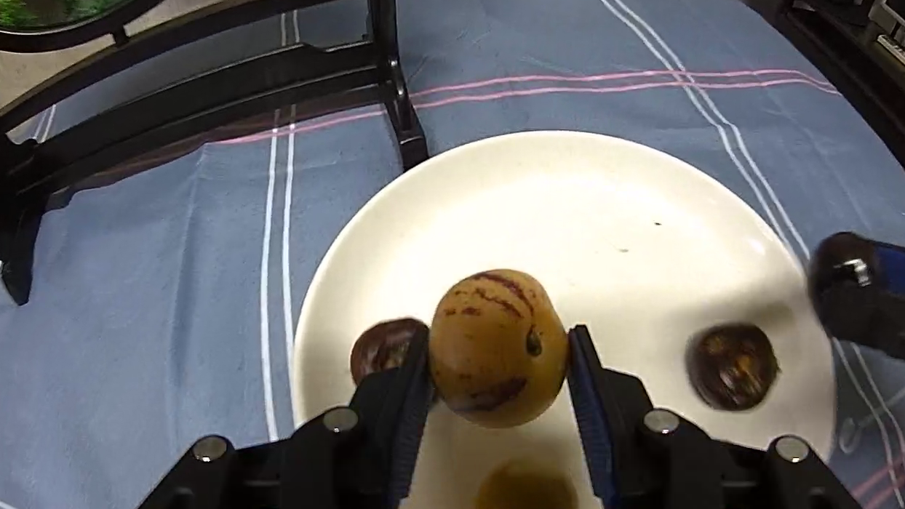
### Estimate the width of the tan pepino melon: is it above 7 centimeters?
No.

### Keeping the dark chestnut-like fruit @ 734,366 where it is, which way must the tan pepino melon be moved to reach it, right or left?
Right.

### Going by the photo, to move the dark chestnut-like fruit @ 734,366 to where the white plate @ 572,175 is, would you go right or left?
Left.

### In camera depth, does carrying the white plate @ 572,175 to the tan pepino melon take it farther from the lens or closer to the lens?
Closer.

